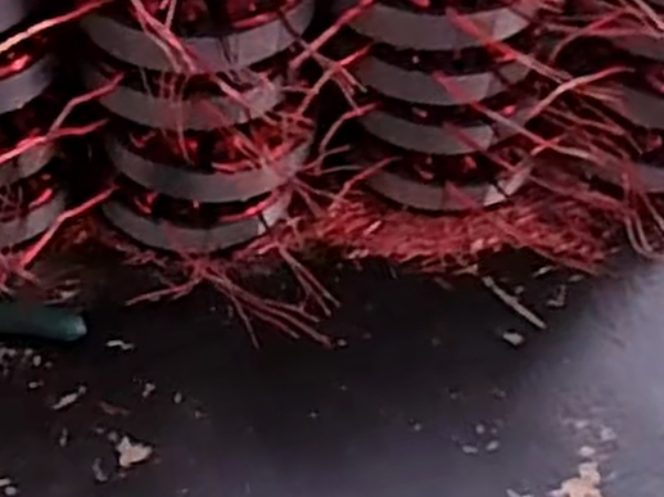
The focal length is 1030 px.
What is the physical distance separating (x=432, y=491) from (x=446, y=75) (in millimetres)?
151

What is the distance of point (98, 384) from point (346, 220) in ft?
0.427

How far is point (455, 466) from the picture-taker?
39.3 centimetres

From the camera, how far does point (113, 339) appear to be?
0.403 metres

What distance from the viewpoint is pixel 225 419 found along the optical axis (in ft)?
1.274

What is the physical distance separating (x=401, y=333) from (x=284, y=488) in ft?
0.269

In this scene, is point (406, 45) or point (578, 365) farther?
point (578, 365)

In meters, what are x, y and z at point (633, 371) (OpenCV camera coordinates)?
(0.116, 0.047, 0.428)

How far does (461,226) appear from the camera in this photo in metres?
0.455

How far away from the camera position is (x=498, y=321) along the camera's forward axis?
0.432 metres

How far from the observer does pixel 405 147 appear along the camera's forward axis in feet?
1.413

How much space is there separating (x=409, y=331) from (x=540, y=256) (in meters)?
0.069

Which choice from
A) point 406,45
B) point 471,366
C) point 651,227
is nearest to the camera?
point 406,45

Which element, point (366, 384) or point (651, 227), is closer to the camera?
point (366, 384)

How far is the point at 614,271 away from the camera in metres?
0.454

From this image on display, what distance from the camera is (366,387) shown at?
404 millimetres

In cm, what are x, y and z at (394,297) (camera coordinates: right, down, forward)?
(2.5, 1.9, 43.1)

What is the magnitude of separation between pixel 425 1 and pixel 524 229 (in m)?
0.135

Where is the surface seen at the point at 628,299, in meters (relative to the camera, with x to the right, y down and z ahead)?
(0.120, 0.020, 0.448)

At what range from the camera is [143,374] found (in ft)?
1.295

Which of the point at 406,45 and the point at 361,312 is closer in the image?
the point at 406,45

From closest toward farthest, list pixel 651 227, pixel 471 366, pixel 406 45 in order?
pixel 406 45, pixel 471 366, pixel 651 227

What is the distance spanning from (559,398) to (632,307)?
5.7 cm
